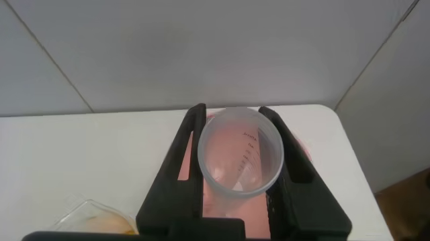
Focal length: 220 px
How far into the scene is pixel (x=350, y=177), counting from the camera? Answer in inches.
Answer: 11.1 in
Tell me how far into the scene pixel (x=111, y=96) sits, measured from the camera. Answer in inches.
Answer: 12.5 in
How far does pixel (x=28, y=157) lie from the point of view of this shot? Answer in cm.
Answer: 30.1 cm
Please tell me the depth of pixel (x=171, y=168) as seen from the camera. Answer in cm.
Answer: 8.1 cm
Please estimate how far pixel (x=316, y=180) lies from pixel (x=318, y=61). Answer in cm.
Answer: 24.4 cm
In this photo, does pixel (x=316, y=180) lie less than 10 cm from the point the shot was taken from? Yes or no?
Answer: yes
